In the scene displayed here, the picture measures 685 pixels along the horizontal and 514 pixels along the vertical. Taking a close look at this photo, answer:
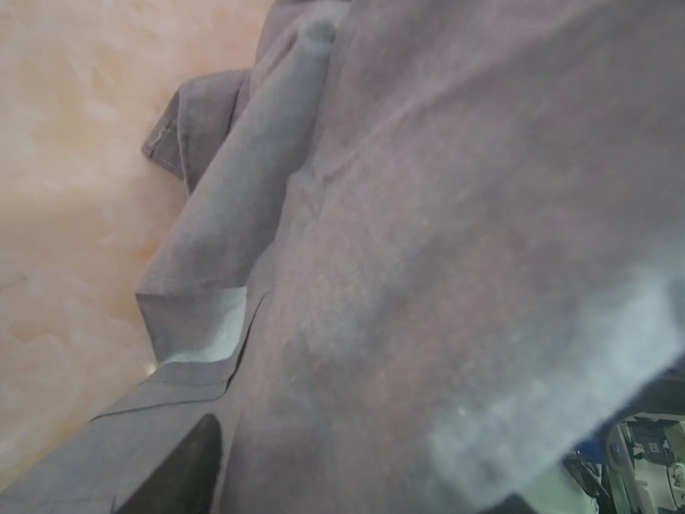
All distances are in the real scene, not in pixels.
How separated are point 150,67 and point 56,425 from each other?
21.3cm

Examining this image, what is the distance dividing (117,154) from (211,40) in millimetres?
131

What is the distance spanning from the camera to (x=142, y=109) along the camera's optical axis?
19.6 centimetres

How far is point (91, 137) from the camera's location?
0.173 metres

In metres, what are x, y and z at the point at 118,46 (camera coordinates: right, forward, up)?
(-0.150, 0.194, 0.131)

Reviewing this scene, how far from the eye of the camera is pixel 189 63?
229mm

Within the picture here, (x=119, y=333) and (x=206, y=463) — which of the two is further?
(x=119, y=333)

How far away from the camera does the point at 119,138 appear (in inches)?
7.22

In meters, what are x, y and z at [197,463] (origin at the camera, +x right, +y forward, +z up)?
(-0.036, 0.073, -0.048)

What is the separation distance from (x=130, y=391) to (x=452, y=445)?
0.178 m

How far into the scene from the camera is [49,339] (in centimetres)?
14.3

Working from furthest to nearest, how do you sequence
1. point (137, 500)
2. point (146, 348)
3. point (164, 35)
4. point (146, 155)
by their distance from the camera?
1. point (164, 35)
2. point (146, 155)
3. point (146, 348)
4. point (137, 500)

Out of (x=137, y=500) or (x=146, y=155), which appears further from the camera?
(x=146, y=155)

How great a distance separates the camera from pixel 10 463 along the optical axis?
127 millimetres

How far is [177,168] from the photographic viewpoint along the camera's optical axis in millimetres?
200

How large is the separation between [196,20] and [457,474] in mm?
317

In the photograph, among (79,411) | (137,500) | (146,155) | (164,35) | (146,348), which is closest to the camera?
(137,500)

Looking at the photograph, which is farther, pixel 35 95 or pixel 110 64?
pixel 110 64

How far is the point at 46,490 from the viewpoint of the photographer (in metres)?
0.126

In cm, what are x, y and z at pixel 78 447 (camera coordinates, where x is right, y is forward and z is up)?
(-12.8, 13.8, -8.6)

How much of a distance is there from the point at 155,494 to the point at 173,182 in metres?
0.187

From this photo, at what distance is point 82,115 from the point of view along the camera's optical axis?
17.2cm

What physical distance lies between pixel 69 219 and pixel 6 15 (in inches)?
4.34
